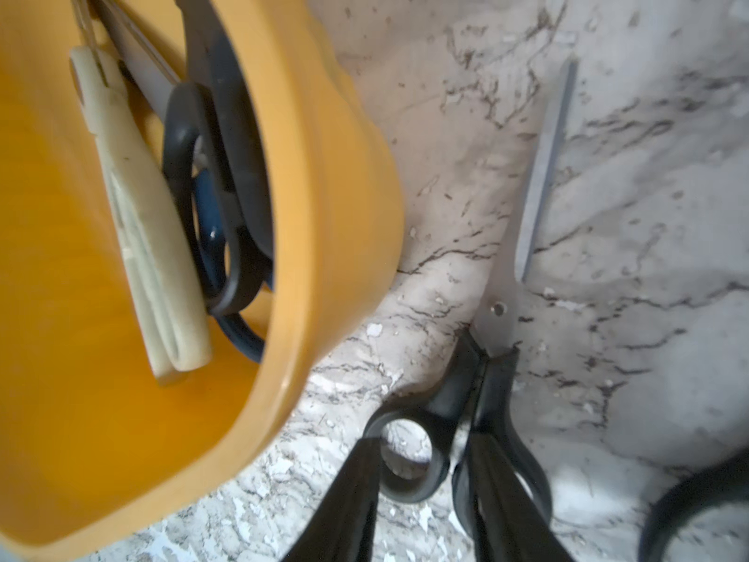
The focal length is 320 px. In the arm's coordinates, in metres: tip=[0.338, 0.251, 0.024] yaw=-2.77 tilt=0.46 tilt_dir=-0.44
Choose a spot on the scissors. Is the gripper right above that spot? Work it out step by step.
Scissors: at (202, 108)
Spot straight below the gripper: (427, 438)
Error right in the image ≈ -0.064 m
Error up in the image ≈ 0.097 m
Image right, in the arm's axes = (cos(yaw), sin(yaw)) = (cos(-2.77), sin(-2.77)) = (-0.932, -0.363)
Image up, in the arm's axes = (-sin(yaw), cos(yaw)) = (0.363, -0.932)
Move = error right · image right + error up · image up = -0.064 · (-0.932, -0.363) + 0.097 · (0.363, -0.932) = (0.095, -0.067) m
Target = tip + move = (0.338, 0.251) + (0.095, -0.067) = (0.433, 0.184) m
Distance to move = √(0.095² + (-0.067)²) = 0.116 m
Lined up (within 0.02 m)? 0.116 ≥ 0.02, so no
